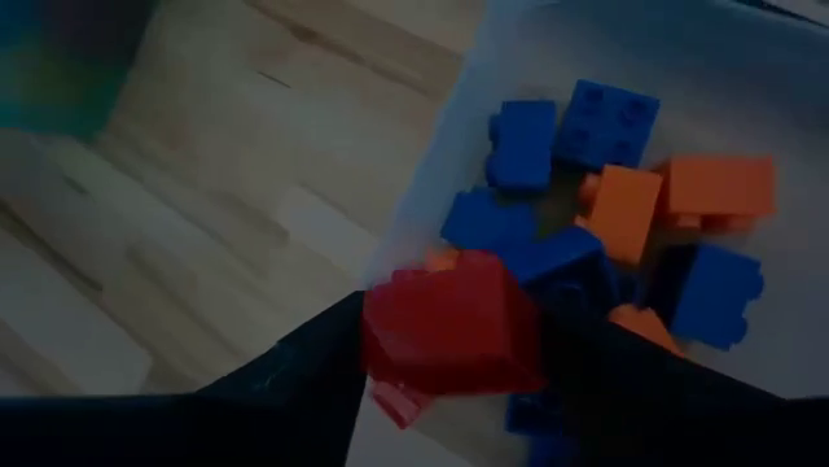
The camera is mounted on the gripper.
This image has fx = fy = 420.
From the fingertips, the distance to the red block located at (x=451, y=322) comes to 1.0 in.
